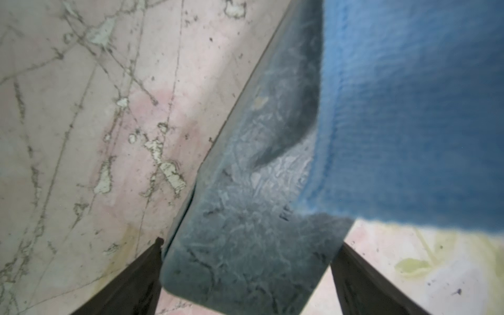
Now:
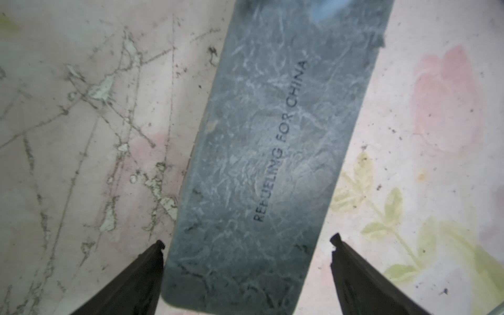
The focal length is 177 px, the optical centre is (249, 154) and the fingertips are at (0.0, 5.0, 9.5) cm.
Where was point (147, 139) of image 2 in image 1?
[149, 95]
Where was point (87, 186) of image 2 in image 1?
[82, 142]
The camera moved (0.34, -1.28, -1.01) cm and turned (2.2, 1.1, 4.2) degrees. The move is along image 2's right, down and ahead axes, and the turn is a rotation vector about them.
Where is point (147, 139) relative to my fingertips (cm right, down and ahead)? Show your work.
In image 1: (149, 95)
Lens distortion: small, but non-square pixels can throw off triangulation
Depth ≈ 9.9 cm
Right of the camera = (x - centre x) · depth / focal length = (147 - 249) · 9.9 / 177 = -5.7 cm
Down from the camera = (y - centre y) · depth / focal length = (139 - 154) · 9.9 / 177 = -0.8 cm
Offset = (right, down, depth) - fingertips = (-5.7, -0.8, 9.9) - (0.0, 5.0, 9.5) = (-5.7, -5.8, 0.4) cm
If I closed now, would that point be between the fingertips? no
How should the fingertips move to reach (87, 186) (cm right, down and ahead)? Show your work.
In image 1: (82, 142)
Lens distortion: small, but non-square pixels can throw off triangulation
Depth ≈ 9.8 cm
Right of the camera = (x - centre x) · depth / focal length = (87 - 249) · 9.8 / 177 = -9.0 cm
Down from the camera = (y - centre y) · depth / focal length = (186 - 154) · 9.8 / 177 = 1.8 cm
Offset = (right, down, depth) - fingertips = (-9.0, 1.8, 9.8) - (0.0, 5.0, 9.5) = (-9.0, -3.2, 0.3) cm
If I closed now, would that point be between the fingertips? no
